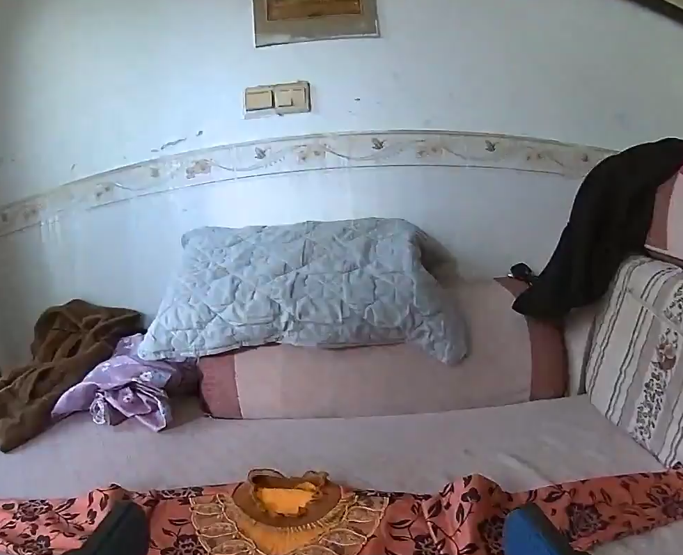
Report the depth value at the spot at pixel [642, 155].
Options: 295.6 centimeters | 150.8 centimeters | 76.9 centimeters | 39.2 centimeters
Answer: 76.9 centimeters
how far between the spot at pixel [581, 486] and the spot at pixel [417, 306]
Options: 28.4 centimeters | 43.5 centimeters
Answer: 43.5 centimeters
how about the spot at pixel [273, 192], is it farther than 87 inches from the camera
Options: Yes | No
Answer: No
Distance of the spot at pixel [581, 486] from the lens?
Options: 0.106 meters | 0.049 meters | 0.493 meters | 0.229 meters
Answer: 0.493 meters
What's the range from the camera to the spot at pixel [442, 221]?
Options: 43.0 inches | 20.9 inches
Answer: 43.0 inches
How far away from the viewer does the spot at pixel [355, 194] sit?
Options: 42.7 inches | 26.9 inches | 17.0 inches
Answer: 42.7 inches
